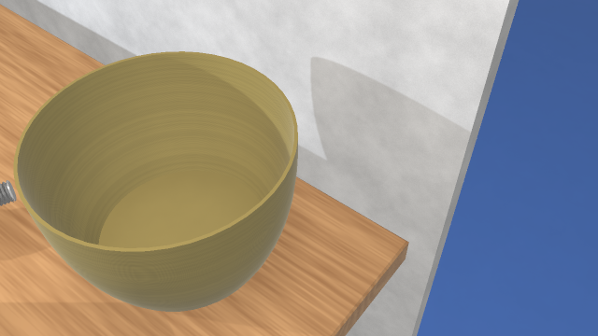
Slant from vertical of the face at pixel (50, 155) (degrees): 5
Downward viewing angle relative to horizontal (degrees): 48
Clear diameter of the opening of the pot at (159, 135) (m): 0.191
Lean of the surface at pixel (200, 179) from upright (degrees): 90
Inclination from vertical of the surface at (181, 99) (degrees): 7
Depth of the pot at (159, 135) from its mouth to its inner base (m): 0.116
